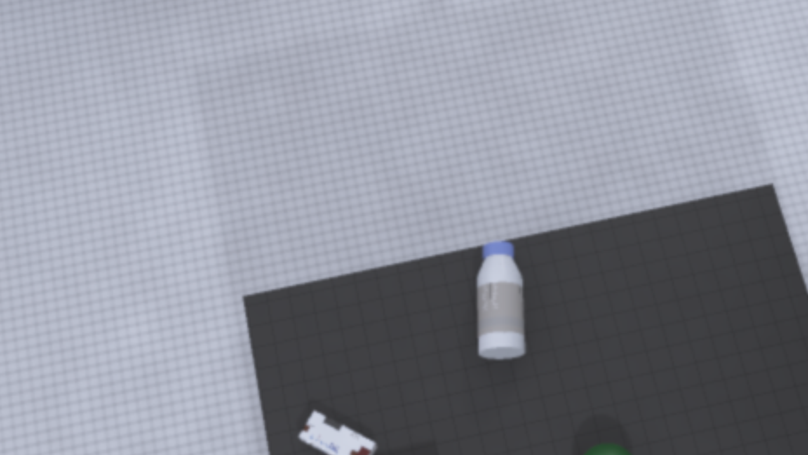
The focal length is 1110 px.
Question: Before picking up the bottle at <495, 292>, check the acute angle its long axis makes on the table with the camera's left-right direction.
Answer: 90 deg.

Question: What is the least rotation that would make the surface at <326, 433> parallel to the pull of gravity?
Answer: 90 deg.

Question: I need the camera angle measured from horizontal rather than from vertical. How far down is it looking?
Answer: 68 deg.

